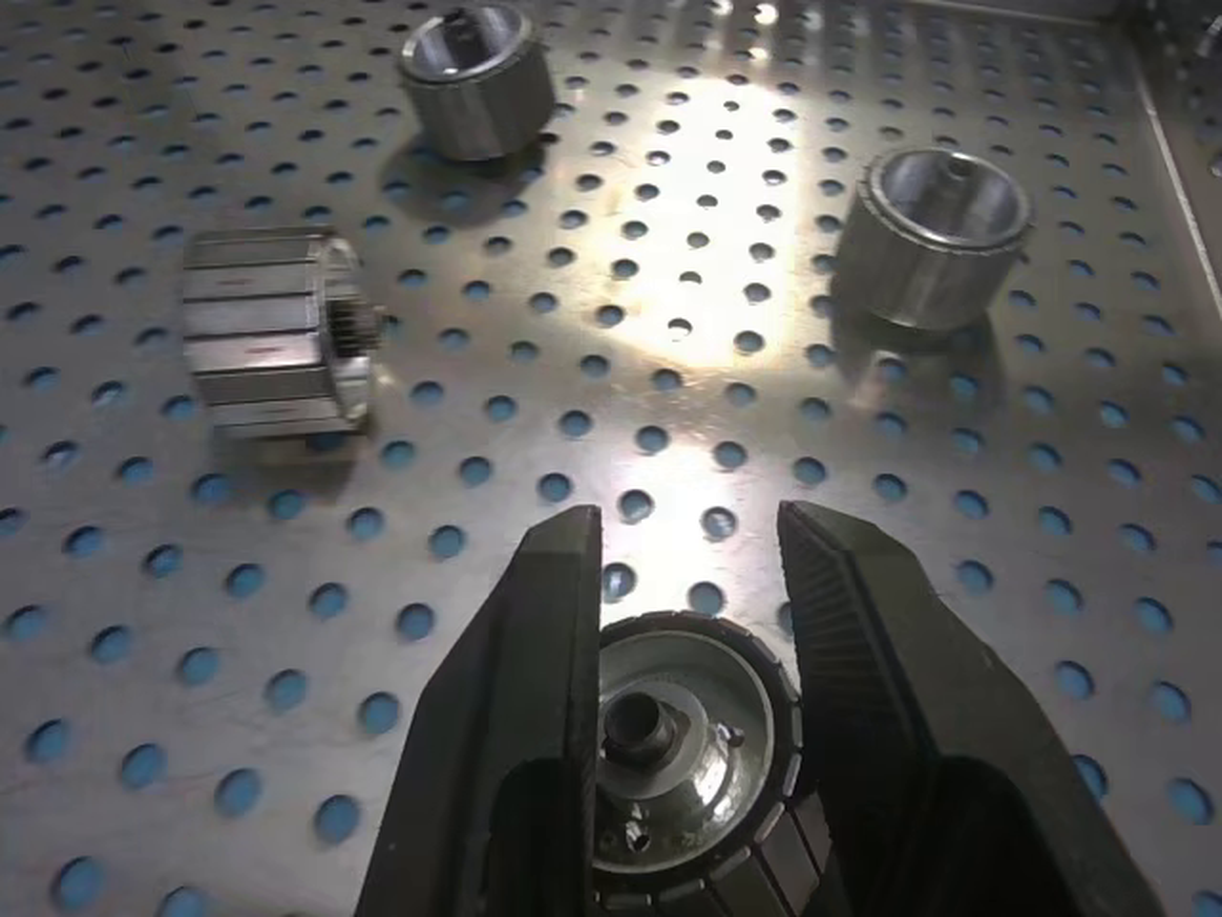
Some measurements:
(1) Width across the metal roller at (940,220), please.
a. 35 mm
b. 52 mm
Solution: a.
